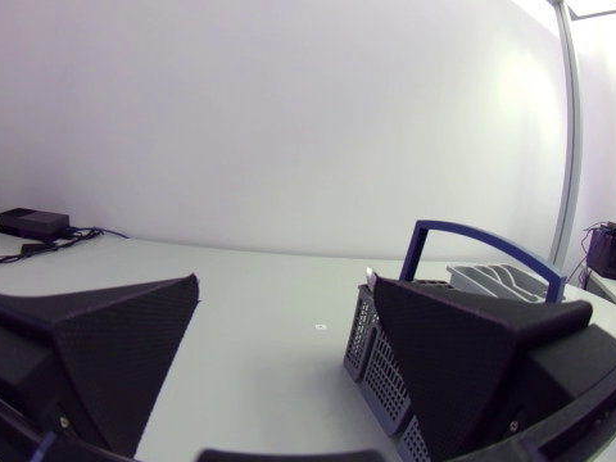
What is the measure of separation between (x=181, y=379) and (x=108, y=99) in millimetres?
747

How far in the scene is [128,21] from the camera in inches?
21.80

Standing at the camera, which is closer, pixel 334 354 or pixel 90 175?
pixel 334 354

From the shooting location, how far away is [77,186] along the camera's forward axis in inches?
25.63

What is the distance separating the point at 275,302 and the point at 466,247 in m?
0.79

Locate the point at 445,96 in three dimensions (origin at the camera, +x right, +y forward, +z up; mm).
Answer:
(459, 802, 426)

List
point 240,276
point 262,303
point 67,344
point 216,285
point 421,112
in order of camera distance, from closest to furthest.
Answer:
point 67,344 → point 262,303 → point 216,285 → point 240,276 → point 421,112

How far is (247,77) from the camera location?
0.68m

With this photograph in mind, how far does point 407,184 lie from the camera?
85.1 cm

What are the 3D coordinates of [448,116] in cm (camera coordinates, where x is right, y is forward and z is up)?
(46.7, 82.1, 36.5)

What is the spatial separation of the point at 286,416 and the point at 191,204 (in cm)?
61.9

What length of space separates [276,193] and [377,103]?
393mm

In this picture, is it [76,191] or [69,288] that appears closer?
[69,288]

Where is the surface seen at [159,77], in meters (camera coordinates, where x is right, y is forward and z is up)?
(-0.396, 0.630, 0.409)

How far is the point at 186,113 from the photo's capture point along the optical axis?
67.4 cm

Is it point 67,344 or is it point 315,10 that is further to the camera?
point 315,10

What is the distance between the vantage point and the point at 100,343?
4.8cm

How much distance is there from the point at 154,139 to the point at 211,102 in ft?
0.60

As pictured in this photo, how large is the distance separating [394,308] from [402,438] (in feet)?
0.80

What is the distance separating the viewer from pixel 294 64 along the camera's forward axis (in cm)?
69.5

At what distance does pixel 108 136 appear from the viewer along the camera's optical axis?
638 millimetres

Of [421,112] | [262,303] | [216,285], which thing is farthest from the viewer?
[421,112]

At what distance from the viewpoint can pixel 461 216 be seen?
3.040ft
